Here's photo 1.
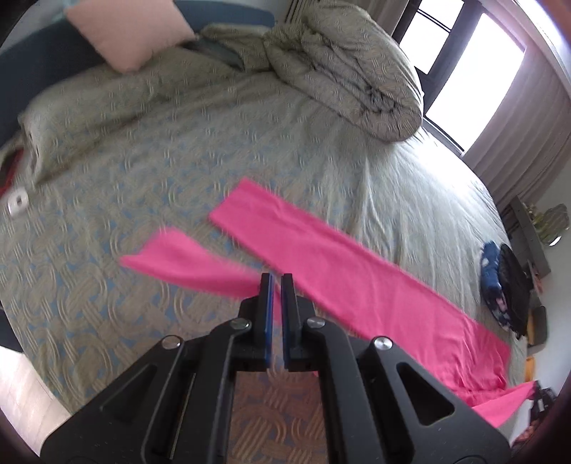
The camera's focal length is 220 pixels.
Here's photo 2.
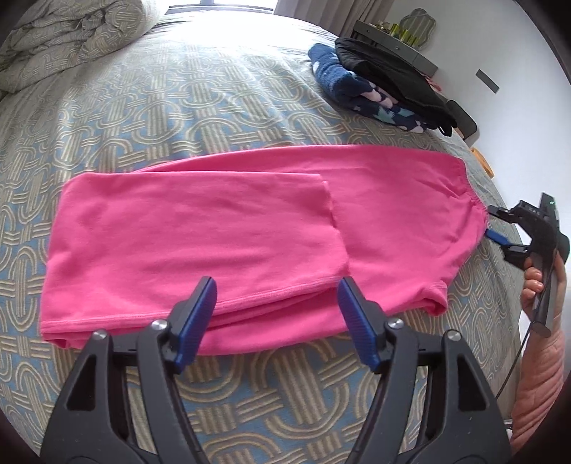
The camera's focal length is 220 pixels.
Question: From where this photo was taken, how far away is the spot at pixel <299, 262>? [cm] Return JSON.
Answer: {"value_cm": 15.3}

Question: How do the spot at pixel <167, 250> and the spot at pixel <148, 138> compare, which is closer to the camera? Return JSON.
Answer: {"value": "spot at pixel <167, 250>"}

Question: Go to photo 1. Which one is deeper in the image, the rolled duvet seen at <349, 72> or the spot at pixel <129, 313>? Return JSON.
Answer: {"value": "rolled duvet seen at <349, 72>"}

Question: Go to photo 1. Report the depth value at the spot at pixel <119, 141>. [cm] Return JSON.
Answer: {"value_cm": 33.0}

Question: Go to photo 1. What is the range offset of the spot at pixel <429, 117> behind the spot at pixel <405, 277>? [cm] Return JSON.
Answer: {"value_cm": 130.9}

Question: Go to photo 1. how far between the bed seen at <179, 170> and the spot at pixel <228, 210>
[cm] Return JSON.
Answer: {"value_cm": 12.0}

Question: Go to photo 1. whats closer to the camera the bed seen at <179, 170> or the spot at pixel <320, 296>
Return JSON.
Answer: {"value": "spot at pixel <320, 296>"}

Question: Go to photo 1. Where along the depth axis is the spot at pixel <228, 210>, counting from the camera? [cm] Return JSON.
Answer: {"value_cm": 31.2}

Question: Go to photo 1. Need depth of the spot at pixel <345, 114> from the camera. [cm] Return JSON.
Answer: {"value_cm": 63.6}

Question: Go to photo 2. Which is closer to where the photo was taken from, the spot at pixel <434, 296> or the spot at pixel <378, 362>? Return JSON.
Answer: {"value": "spot at pixel <378, 362>"}

